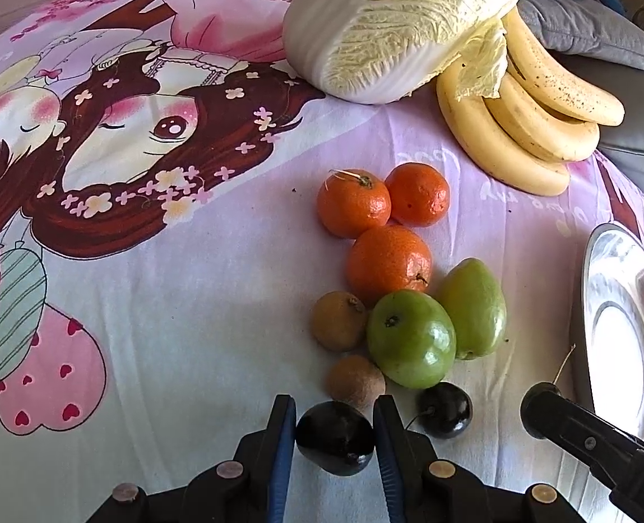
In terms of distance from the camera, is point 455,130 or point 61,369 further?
point 455,130

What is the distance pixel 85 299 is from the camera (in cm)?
13.1

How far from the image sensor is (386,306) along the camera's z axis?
0.128 m

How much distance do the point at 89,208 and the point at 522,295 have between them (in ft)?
0.845

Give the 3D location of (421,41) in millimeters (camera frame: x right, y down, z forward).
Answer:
(53, -125, 157)

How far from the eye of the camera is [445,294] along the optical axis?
6.29 inches

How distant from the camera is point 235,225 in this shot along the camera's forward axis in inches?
6.46

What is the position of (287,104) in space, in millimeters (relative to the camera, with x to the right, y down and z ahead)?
(-23, -106, 213)

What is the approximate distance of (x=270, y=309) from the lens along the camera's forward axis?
0.150 metres

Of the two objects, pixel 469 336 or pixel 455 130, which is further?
pixel 455 130

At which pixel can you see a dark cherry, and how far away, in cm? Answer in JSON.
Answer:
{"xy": [335, 446], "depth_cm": 10.0}

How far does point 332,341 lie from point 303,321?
1.8 centimetres

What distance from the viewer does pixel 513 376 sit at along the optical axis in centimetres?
16.5

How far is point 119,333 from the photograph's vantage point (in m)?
0.129

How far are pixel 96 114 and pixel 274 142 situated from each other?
0.405 feet

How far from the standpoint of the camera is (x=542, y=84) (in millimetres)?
187

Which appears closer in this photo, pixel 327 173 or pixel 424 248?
pixel 424 248

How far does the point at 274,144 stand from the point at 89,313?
0.134 metres
